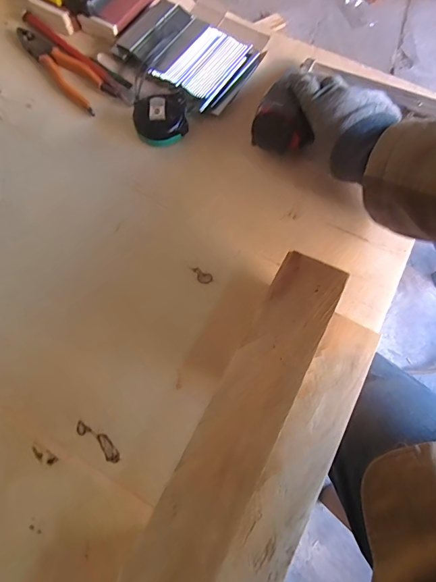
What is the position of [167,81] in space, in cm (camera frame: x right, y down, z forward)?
(-6.9, -28.7, 51.5)

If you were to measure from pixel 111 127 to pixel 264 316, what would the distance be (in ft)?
1.188

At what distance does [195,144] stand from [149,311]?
23.4 centimetres

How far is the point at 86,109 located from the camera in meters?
0.513

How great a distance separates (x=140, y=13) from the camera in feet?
1.811

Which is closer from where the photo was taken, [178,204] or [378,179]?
[378,179]

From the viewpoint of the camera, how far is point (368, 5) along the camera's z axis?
4.582 ft

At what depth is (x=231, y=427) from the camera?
0.937ft

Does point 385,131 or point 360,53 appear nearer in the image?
point 385,131

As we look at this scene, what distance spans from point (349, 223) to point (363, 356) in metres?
0.169

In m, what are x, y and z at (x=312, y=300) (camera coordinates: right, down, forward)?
(0.081, 0.008, 0.322)

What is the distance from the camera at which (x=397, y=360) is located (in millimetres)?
1020

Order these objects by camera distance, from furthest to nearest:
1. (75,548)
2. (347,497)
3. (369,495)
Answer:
(347,497) → (369,495) → (75,548)

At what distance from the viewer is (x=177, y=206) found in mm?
468

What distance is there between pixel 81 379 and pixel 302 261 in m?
0.262

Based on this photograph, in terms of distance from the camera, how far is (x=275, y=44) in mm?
551

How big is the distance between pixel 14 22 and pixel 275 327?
2.019 feet

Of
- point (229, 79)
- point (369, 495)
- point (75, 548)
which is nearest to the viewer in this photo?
point (75, 548)

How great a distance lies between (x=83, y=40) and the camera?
560 mm

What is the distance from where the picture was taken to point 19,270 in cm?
44.4

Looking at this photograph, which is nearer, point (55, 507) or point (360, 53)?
point (55, 507)

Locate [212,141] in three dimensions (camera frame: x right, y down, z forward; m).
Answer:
(-0.007, -0.197, 0.496)

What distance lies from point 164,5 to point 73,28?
5.46 inches
